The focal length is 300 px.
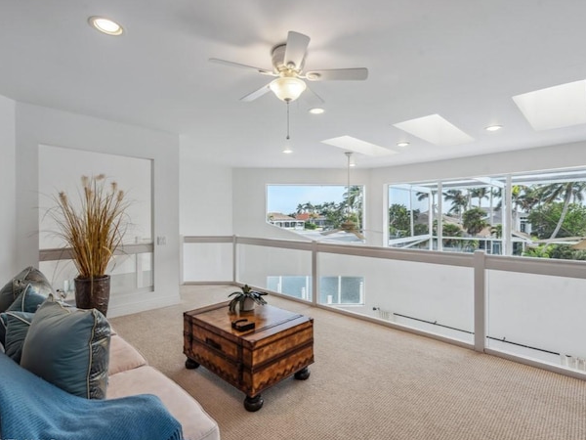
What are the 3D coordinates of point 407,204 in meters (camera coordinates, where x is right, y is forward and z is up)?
(2.72, 7.18, 0.35)

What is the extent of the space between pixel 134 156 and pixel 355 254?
3190 mm

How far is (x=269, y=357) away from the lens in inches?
82.3

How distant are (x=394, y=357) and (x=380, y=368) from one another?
0.27 m

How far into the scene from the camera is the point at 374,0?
1.68 metres

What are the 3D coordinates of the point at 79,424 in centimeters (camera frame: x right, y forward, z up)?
(-67, 95, -64)

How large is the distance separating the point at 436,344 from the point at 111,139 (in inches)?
174

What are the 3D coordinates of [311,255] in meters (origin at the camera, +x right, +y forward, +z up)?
(0.27, 4.44, -0.53)

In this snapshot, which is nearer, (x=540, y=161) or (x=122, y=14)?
(x=122, y=14)

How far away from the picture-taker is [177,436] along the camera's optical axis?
3.49 ft

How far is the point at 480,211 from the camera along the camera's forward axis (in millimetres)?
5963

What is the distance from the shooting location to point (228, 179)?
710 centimetres

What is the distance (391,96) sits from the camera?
3024 millimetres

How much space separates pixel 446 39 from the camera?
206 centimetres

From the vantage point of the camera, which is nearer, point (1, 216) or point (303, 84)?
point (303, 84)

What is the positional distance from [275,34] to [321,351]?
2635 mm

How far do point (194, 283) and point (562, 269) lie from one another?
5.25 metres

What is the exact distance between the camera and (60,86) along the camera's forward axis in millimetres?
2812

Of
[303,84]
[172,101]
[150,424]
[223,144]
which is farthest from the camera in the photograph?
[223,144]

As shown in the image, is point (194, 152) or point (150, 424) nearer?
point (150, 424)

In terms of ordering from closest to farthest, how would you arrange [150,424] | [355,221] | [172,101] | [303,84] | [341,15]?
[150,424] < [341,15] < [303,84] < [172,101] < [355,221]

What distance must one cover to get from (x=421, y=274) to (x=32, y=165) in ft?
14.8

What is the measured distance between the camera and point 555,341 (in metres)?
2.78
